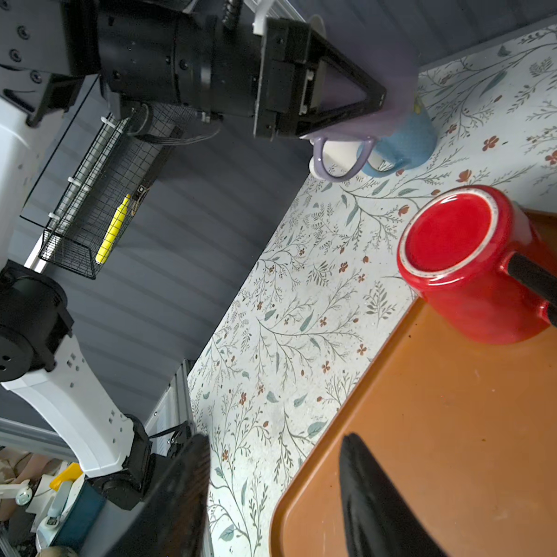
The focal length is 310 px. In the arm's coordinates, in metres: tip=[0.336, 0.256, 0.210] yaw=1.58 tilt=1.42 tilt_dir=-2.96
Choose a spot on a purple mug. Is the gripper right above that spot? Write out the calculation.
Purple mug: pixel (395, 81)
Spot straight below the gripper: (528, 552)
Gap right in the picture: about 0.103 m, after correcting for the viewing angle (in raw pixels, the point is left of the landing spot)
Gap up in the picture: about 0.242 m
Picture right, in the arm's axes = (cos(yaw), sin(yaw)) = (cos(1.58), sin(1.58)) = (-0.009, 1.000)
Picture up, in the arm's axes = (-sin(yaw), cos(yaw)) = (-1.000, -0.009)
Move = gap right * picture right + gap up * picture up = 0.103 * (-0.009, 1.000) + 0.242 * (-1.000, -0.009) = (-0.243, 0.101) m
New position = tip + move = (0.336, 0.256) + (-0.243, 0.101) = (0.093, 0.357) m
Distance to move = sqrt((-0.243)^2 + 0.101^2) = 0.263 m
Lined up (within 0.02 m)? 0.263 >= 0.02, so no
